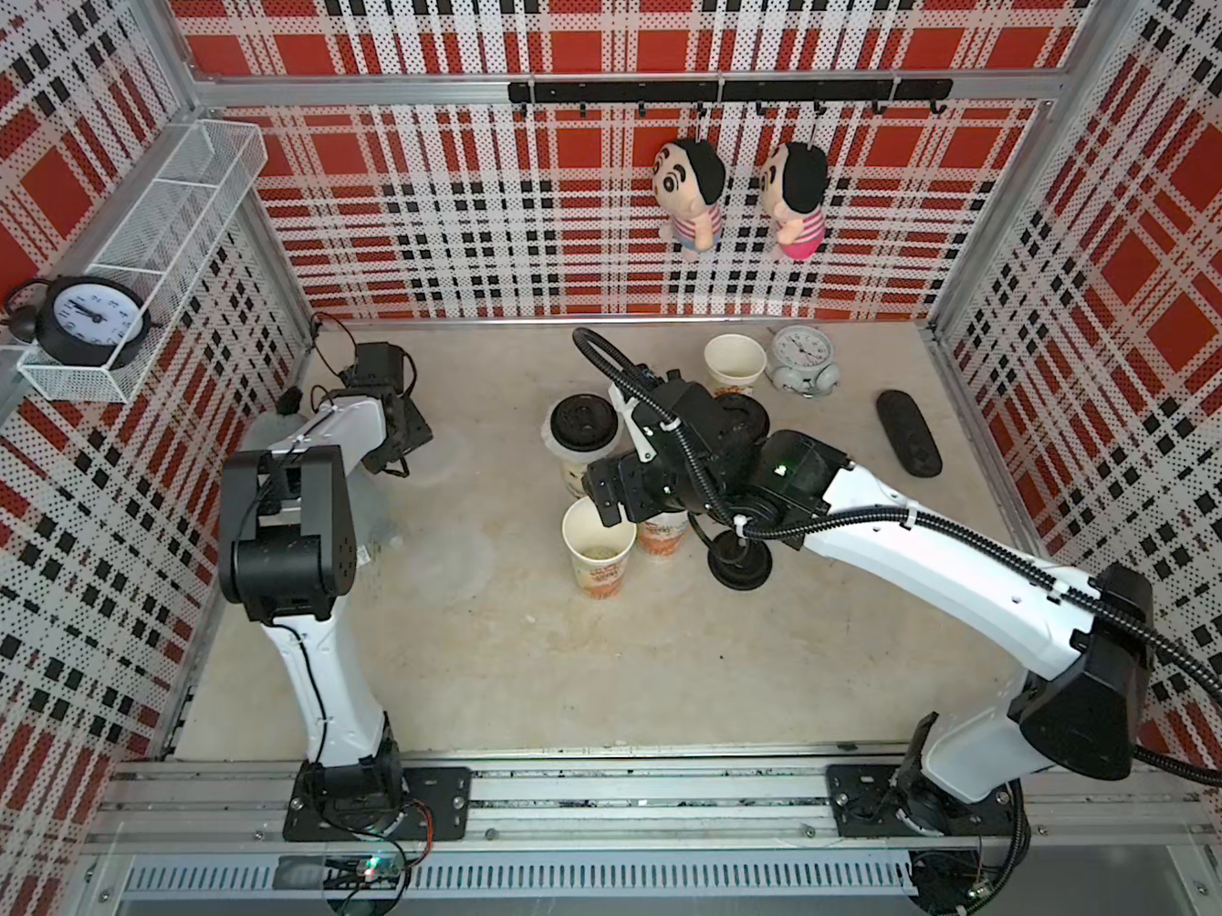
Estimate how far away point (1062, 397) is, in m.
0.96
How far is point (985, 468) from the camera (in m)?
1.06
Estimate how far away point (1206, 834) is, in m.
0.73
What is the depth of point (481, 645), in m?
0.87
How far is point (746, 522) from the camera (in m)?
0.51
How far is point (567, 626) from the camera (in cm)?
88.4
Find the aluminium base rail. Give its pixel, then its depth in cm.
(1175, 826), 73.5 cm
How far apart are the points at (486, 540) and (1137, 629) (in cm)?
75.0
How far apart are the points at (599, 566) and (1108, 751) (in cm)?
48.1
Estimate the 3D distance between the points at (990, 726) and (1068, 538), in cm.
55.0
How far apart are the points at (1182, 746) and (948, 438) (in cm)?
46.6
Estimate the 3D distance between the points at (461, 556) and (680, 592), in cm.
31.4
